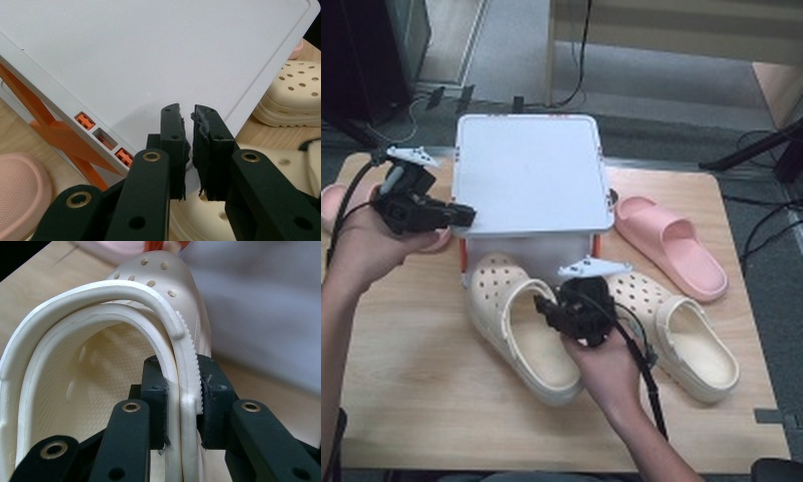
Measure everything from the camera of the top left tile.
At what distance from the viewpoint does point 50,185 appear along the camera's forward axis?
0.758ft

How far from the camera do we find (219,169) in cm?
8.0

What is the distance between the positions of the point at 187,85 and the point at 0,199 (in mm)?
210

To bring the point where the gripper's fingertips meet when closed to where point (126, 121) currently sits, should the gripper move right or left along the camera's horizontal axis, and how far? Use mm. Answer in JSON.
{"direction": "left", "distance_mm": 28}

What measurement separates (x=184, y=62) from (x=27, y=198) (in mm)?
197

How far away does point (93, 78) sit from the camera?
103 mm

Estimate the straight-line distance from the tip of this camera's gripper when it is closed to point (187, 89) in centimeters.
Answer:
2.0

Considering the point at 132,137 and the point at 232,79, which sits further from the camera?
the point at 232,79

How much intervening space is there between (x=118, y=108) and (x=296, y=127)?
1.145 feet

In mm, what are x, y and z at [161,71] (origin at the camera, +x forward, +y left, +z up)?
(119, 0, 27)

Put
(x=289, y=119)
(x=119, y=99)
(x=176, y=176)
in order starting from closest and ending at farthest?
1. (x=176, y=176)
2. (x=119, y=99)
3. (x=289, y=119)

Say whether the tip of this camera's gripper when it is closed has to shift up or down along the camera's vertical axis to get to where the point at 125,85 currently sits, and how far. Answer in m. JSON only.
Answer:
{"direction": "up", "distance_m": 0.019}

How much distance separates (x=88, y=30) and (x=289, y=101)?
0.929ft

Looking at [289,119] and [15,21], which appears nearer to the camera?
[15,21]

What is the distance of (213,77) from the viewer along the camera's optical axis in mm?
129

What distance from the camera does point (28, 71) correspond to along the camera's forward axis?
0.311ft

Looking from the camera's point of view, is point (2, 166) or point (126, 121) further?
point (2, 166)

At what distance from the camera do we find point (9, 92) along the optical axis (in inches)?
10.80

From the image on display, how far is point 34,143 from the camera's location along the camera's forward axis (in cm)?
26.2

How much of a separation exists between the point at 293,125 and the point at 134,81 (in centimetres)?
32.6

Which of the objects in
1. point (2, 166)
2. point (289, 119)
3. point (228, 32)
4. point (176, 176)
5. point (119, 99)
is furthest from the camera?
point (289, 119)

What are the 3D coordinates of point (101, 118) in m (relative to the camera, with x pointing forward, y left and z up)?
(0.096, 0.026, 0.001)

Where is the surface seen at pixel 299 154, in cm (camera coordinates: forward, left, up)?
(19.6, -12.8, -3.1)

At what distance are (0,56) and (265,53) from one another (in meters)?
0.16

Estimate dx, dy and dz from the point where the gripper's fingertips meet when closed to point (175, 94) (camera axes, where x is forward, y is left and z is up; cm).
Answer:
(0.2, 0.5, 1.5)

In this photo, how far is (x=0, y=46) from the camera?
9.6 centimetres

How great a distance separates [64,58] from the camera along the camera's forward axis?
0.342ft
